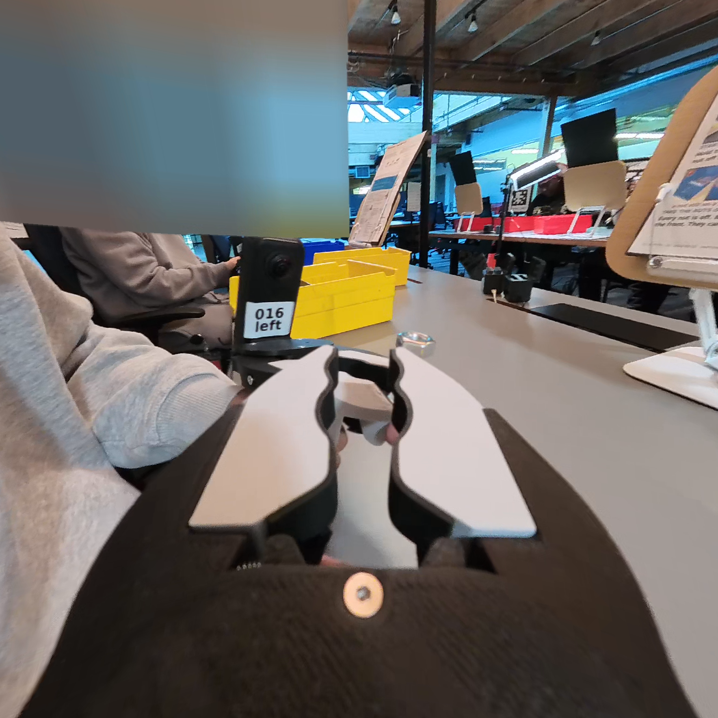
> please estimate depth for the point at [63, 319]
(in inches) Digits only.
12.2
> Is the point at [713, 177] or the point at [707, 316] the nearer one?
point at [713, 177]
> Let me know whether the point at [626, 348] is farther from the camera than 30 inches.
No.
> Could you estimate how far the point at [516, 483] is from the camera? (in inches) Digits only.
2.8
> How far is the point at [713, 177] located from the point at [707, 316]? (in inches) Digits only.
6.0
